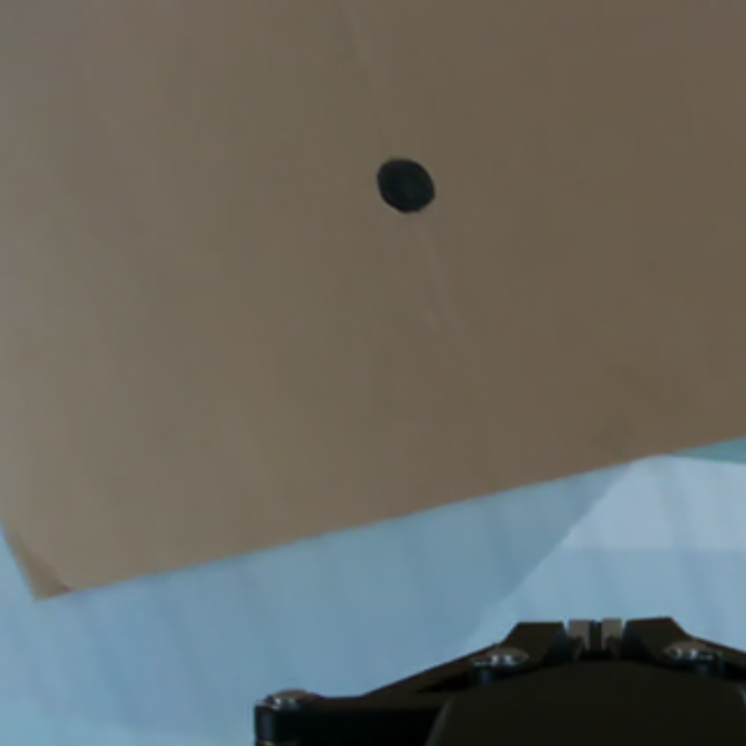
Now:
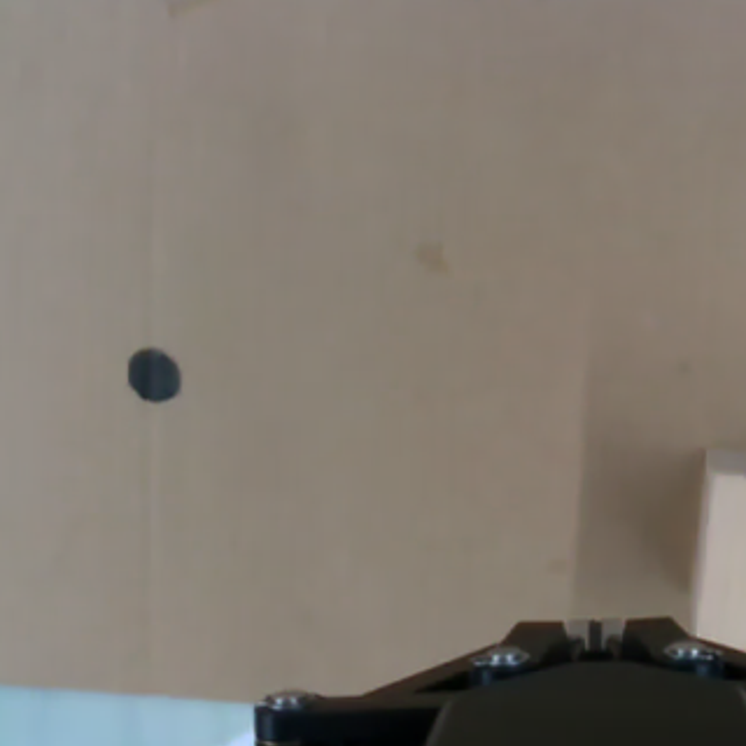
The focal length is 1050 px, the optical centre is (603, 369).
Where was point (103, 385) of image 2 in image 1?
[356, 204]
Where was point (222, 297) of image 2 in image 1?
[441, 83]
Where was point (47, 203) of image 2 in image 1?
[238, 46]
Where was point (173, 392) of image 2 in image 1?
[429, 197]
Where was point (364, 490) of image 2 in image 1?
[643, 232]
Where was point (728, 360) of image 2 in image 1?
out of view
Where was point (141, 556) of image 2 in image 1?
[449, 363]
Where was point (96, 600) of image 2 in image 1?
[422, 417]
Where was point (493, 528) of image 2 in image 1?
out of view
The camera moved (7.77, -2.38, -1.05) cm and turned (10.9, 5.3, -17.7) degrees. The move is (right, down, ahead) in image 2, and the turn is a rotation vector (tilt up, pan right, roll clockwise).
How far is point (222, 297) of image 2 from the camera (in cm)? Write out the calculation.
In image 1: (441, 83)
Lens distortion: small
Without the rotation = (441, 83) rotated by (-10.9, -5.3, 17.7) degrees = (412, 235)
Disparity in x = 412 - 222 = 190 px
Pixels from centre = 412 - 603 = -191 px
Depth = (focal length * move right - pixels from centre * move ahead) / disparity = (1050 * 7.77 - (-191) * (-1.05)) / 190 = (8158.5 - 200.55) / 190 = 7957.95 / 190 = 41.9 cm
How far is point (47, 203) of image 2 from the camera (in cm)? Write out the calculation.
In image 1: (238, 46)
Lens distortion: small
Without the rotation = (238, 46) rotated by (-10.9, -5.3, 17.7) degrees = (233, 138)
Disparity in x = 233 - 47 = 186 px
Pixels from centre = 233 - 603 = -370 px
Depth = (focal length * move right - pixels from centre * move ahead) / disparity = (1050 * 7.77 - (-370) * (-1.05)) / 186 = (8158.5 - 388.5) / 186 = 7770 / 186 = 41.8 cm
